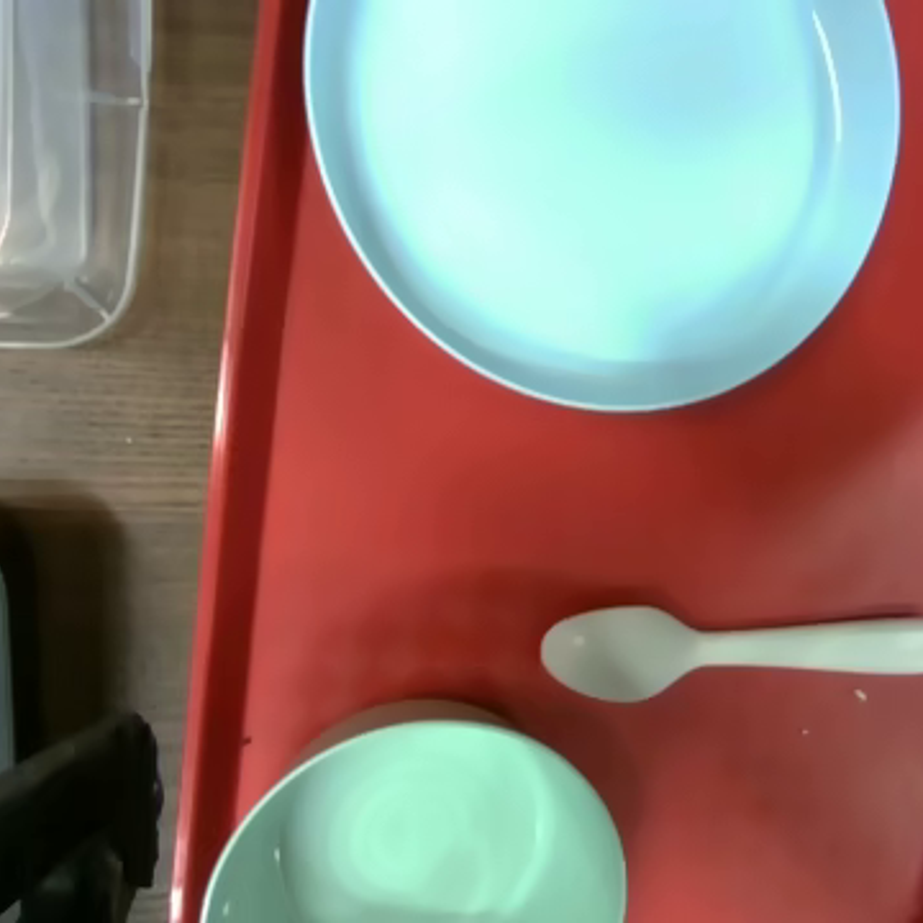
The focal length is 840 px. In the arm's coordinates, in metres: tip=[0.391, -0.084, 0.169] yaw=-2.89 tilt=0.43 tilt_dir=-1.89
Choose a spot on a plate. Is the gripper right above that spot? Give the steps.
Plate: pixel (606, 180)
Going straight down, the gripper lands at: (430, 519)
Gap right in the picture ≈ 0.056 m
Gap up in the picture ≈ 0.108 m
Picture right, in the arm's axes = (cos(yaw), sin(yaw)) = (cos(-2.89), sin(-2.89)) = (-0.969, -0.249)
Picture up, in the arm's axes = (-sin(yaw), cos(yaw)) = (0.249, -0.969)
Move = gap right × picture right + gap up × picture up = 0.056 × (-0.969, -0.249) + 0.108 × (0.249, -0.969) = (-0.027, -0.119) m
Goal = tip + move = (0.391, -0.084) + (-0.027, -0.119) = (0.364, -0.203) m
Length of the move = √((-0.027)² + (-0.119)²) = 0.122 m
Lined up (within 0.02 m)? 0.122 ≥ 0.02, so no
